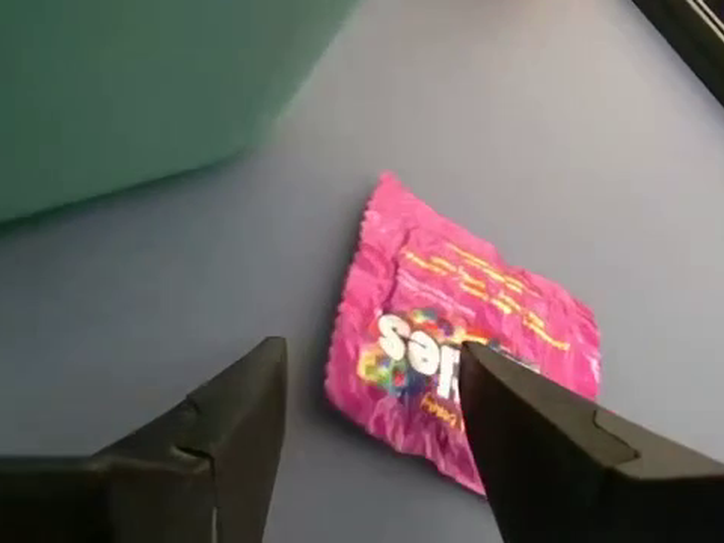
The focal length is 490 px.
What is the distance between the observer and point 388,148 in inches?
6.13

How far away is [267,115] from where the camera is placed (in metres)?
0.116

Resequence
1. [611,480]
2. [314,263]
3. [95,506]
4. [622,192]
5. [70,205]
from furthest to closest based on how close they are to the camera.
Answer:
[622,192]
[314,263]
[70,205]
[611,480]
[95,506]

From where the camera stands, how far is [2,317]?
0.089m

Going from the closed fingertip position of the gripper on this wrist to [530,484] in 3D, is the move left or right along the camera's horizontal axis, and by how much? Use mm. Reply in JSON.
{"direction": "right", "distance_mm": 22}

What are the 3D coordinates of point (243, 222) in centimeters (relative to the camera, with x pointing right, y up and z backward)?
(-3.0, 1.2, -12.2)

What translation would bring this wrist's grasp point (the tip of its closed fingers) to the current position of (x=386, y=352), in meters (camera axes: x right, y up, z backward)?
(0.002, 0.000, -0.008)

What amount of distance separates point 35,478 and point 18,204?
77mm

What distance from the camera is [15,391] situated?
0.086m

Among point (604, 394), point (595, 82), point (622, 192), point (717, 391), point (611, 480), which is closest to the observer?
point (611, 480)

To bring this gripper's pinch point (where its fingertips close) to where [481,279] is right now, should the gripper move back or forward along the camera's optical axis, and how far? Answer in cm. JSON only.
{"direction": "forward", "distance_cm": 3.0}

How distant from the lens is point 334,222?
13.4 centimetres

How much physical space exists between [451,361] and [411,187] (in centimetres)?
5.7

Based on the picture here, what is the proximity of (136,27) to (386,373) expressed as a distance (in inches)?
3.32

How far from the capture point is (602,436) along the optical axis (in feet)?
0.220

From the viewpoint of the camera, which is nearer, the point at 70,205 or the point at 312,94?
the point at 70,205

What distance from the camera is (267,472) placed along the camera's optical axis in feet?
0.279

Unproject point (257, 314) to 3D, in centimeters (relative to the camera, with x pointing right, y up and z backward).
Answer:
(-2.5, -1.0, -11.3)

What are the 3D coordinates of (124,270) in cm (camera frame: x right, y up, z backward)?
(-5.2, 0.0, -10.4)

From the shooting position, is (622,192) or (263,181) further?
(622,192)

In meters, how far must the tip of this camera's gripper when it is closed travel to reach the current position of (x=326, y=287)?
0.025

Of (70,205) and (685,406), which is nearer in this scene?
(70,205)

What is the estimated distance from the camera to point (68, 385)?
0.295 feet

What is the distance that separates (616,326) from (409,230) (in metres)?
0.080

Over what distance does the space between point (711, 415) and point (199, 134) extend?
0.179 metres

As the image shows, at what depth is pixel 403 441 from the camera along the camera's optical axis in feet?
0.366

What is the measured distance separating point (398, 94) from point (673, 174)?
5.55 inches
